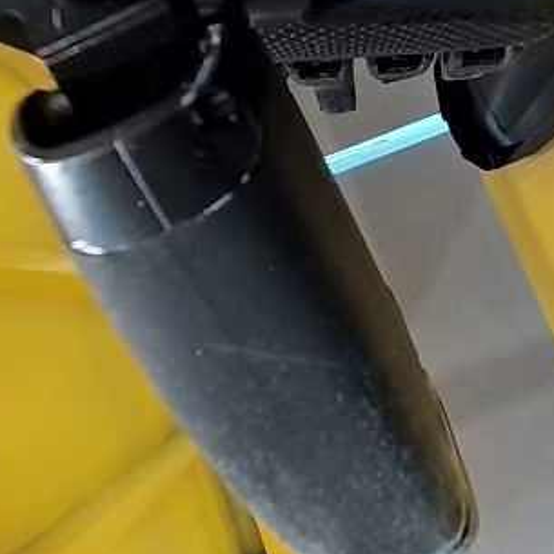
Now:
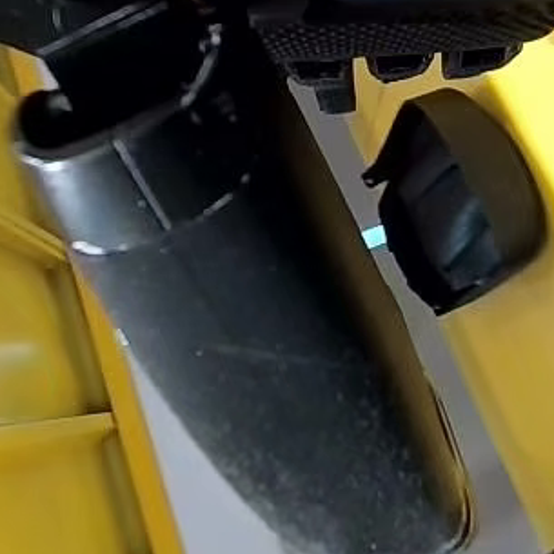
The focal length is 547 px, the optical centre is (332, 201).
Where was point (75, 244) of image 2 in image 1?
on the gripper
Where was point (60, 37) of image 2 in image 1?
on the gripper
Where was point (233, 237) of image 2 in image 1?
on the gripper
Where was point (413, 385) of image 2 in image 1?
on the gripper
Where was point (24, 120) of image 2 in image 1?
on the gripper
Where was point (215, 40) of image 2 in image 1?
on the gripper
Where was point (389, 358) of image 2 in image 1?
on the gripper
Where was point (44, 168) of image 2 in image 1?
on the gripper
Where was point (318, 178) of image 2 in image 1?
on the gripper
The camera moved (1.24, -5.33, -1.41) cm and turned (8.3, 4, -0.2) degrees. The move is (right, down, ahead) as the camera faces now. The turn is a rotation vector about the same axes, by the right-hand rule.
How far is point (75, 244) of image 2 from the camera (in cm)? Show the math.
Match in image 1: it moves with the camera, so can't triangulate
Depth by eye ≈ 6.7 cm
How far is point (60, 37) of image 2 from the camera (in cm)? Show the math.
Match in image 1: it moves with the camera, so can't triangulate
Depth by eye ≈ 6.0 cm
